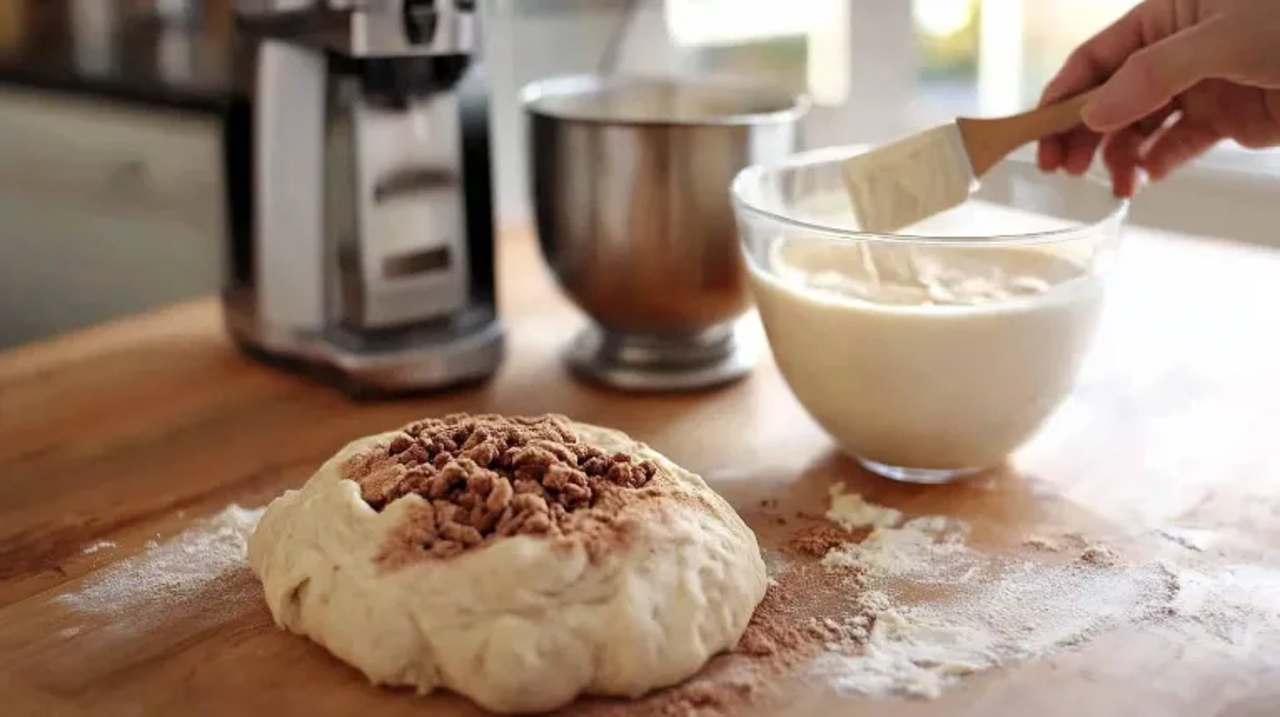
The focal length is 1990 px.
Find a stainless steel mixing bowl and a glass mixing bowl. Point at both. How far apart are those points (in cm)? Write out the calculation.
Stainless steel mixing bowl: pixel (653, 219), depth ≈ 123.8 cm
Glass mixing bowl: pixel (927, 307), depth ≈ 108.0 cm
Difference in the image plane ≈ 15.9 cm
Depth difference = 123.8 - 108.0 = 15.8 cm
Straight-line distance = √(difference in the image plane² + depth difference²) = √(15.9² + 15.8²) = 22.4 cm
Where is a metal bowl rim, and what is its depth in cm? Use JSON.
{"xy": [601, 84], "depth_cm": 137.5}
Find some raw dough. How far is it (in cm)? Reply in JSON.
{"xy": [514, 592], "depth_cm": 93.3}
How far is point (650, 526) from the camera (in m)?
0.967
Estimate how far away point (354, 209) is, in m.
1.217
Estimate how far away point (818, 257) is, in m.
1.135
